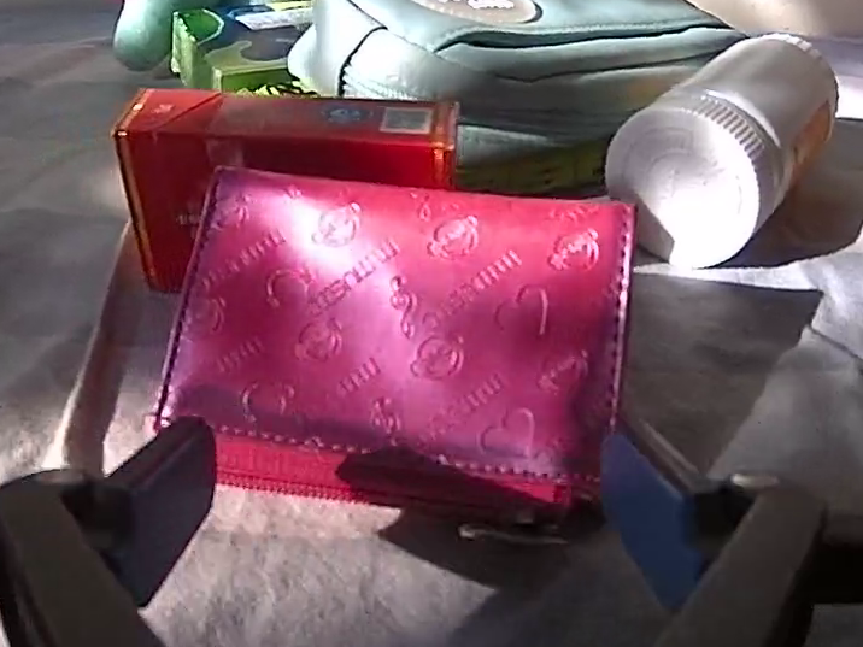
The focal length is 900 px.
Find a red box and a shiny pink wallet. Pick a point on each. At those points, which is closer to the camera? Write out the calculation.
Red box: pixel (282, 151), depth ≈ 21.8 cm
Shiny pink wallet: pixel (414, 330), depth ≈ 18.8 cm
Comparison: 18.8 < 21.8
Closer: shiny pink wallet
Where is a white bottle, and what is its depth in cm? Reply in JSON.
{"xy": [729, 151], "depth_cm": 24.1}
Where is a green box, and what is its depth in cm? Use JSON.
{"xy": [234, 43], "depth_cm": 34.8}
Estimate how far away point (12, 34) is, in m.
0.458
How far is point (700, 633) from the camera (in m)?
0.068
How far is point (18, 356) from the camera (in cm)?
22.5
